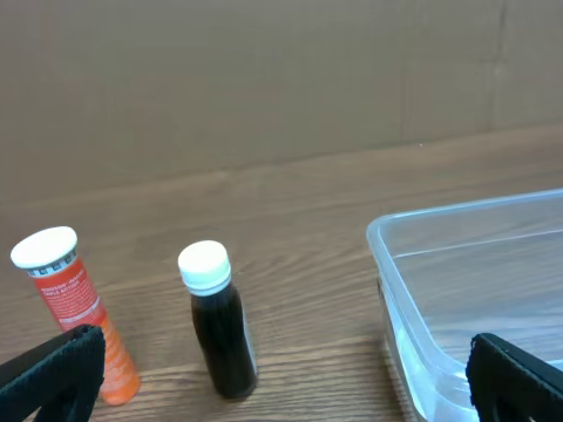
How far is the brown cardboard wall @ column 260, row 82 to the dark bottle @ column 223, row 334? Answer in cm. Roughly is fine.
42 cm
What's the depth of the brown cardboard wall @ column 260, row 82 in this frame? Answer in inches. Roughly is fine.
22 in
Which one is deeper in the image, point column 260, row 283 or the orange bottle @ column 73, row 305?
Point column 260, row 283
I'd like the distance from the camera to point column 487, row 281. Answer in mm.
289 mm
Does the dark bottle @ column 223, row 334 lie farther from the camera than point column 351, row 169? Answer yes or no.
No
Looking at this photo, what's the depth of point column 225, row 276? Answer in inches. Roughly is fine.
9 in
